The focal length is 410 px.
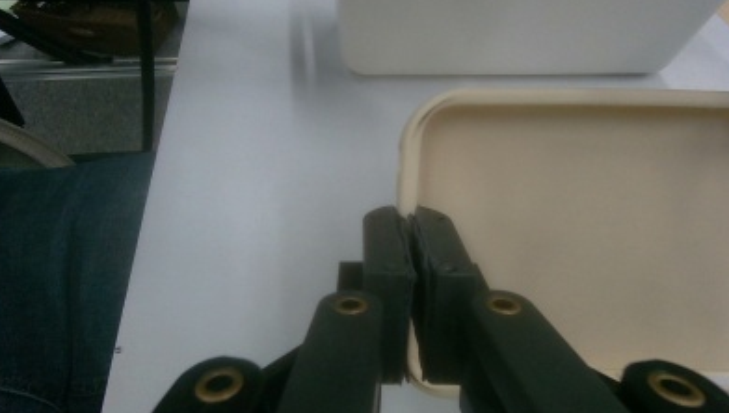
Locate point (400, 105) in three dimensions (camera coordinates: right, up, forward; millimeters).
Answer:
(26, 72, 286)

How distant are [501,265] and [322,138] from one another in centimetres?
15.5

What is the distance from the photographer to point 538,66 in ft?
0.990

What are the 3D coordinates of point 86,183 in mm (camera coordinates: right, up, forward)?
(-193, 16, 280)

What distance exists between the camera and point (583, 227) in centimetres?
14.3

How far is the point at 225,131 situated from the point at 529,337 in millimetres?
238

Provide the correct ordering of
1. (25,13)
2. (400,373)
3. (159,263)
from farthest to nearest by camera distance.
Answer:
(25,13) > (159,263) > (400,373)

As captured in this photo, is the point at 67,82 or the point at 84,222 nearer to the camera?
the point at 84,222

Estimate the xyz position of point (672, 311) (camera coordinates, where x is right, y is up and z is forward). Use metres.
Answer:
(0.111, -0.038, 0.143)

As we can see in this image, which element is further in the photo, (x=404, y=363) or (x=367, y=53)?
(x=367, y=53)

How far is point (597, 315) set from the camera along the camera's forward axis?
14.3 cm

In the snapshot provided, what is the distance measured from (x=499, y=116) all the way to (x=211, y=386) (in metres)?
0.121

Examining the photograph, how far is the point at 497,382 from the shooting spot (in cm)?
5.9

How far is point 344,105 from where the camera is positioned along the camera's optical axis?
282 mm

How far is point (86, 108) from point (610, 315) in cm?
134.2

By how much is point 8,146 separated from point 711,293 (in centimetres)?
41.2

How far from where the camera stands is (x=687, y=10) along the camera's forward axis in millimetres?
275

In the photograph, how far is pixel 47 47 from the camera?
1.156 m

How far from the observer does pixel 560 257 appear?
14.4cm

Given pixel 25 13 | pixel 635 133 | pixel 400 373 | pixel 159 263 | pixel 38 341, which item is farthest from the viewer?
pixel 25 13

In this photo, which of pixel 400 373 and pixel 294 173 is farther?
pixel 294 173

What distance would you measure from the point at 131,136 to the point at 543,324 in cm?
122.2

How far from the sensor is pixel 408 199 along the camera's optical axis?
12.9 cm
